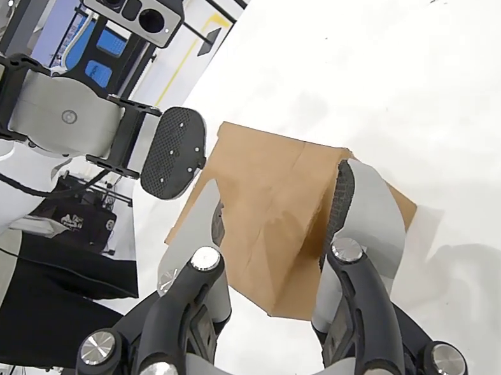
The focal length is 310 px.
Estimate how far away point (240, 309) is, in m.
0.259
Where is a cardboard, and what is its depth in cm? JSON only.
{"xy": [275, 184], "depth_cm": 14.4}
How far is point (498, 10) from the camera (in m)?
0.186
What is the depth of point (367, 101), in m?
0.242
